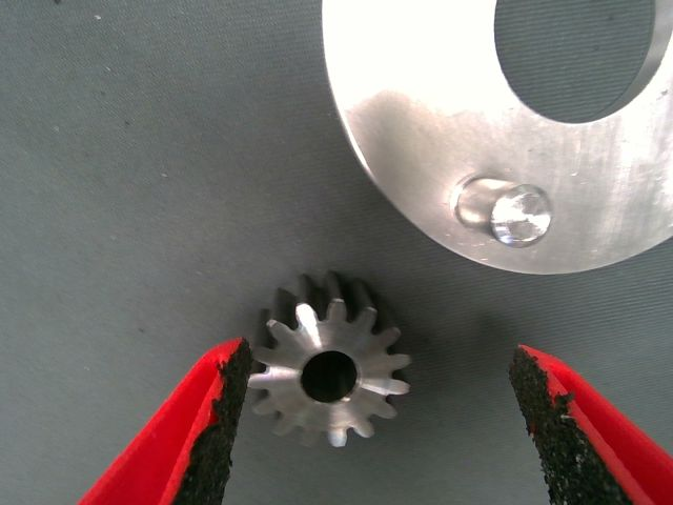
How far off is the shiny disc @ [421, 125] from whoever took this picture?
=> 10.2 centimetres.
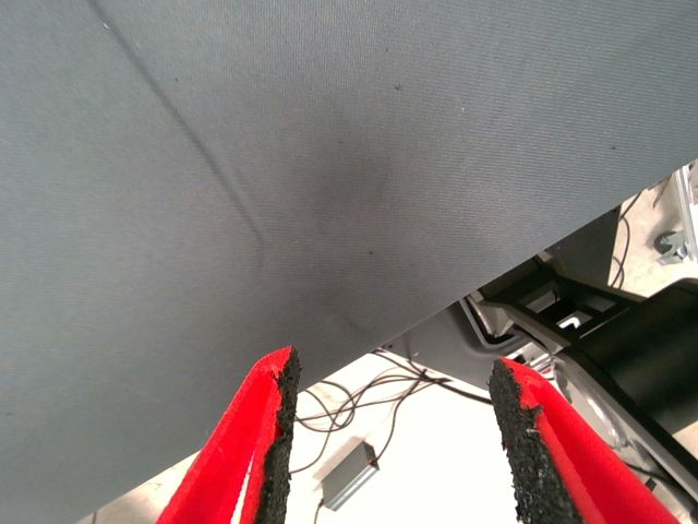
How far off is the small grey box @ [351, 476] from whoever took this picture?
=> 125.9 centimetres.
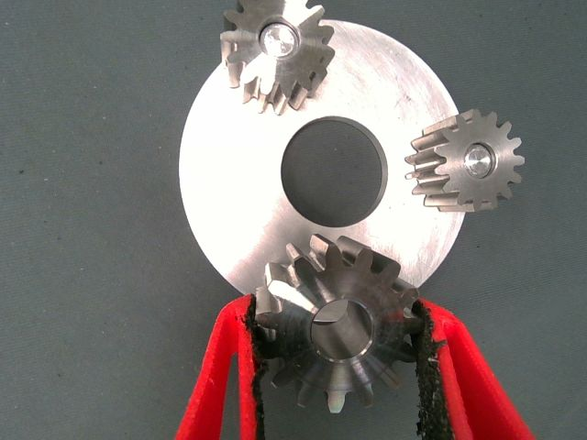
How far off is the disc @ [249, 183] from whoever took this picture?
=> 14.9 centimetres.
